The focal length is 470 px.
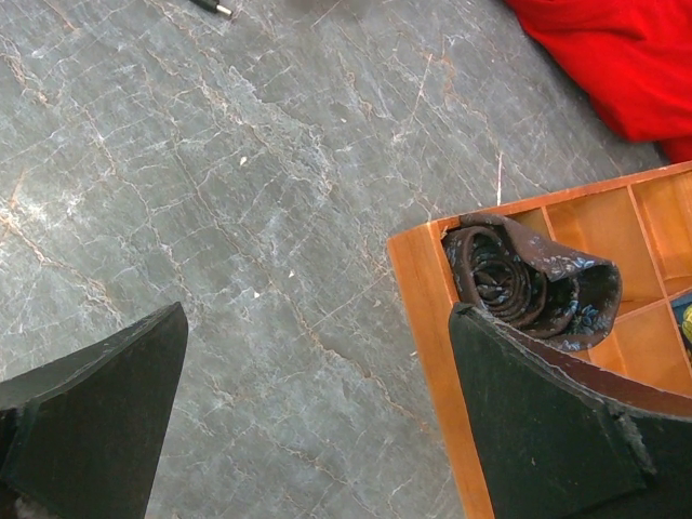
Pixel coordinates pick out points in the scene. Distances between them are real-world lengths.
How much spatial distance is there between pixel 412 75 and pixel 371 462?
25.9 centimetres

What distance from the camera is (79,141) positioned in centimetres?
23.9

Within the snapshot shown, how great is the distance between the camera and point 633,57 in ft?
1.18

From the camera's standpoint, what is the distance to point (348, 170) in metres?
0.30

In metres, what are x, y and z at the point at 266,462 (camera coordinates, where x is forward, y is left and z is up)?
(0.248, 0.043, -0.109)

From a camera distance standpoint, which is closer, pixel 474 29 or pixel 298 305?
pixel 298 305

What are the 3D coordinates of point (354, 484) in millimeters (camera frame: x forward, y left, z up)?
(265, -4, -128)

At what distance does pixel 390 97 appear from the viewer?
324 millimetres

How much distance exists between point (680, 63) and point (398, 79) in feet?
0.71

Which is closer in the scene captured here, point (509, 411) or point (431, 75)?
point (509, 411)

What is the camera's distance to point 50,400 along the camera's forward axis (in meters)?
0.07

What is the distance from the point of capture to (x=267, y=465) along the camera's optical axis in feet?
0.81

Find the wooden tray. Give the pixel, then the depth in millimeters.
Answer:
[420,325], 289 millimeters

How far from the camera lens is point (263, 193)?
0.28 m

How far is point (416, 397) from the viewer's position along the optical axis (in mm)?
291

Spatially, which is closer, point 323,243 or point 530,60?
point 323,243

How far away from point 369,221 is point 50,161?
182 mm

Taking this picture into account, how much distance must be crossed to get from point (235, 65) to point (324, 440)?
0.751 feet
